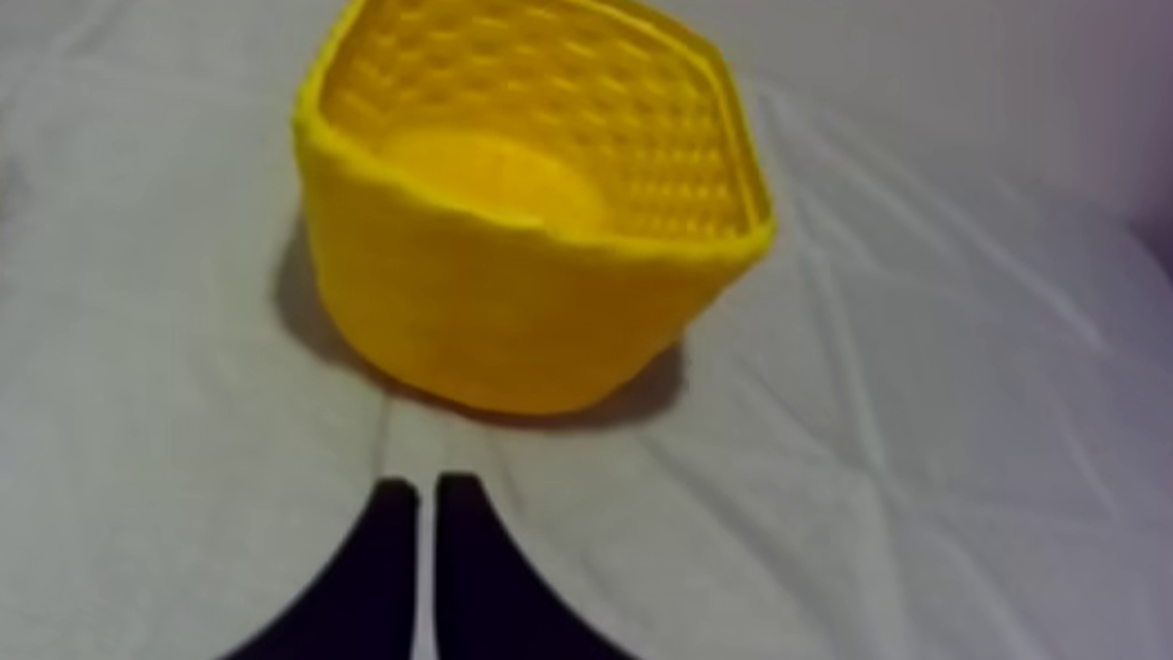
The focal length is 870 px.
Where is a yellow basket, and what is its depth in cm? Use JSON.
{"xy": [580, 175], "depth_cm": 47.5}
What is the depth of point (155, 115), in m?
0.438
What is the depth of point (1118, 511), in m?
0.397
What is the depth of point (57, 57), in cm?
45.8
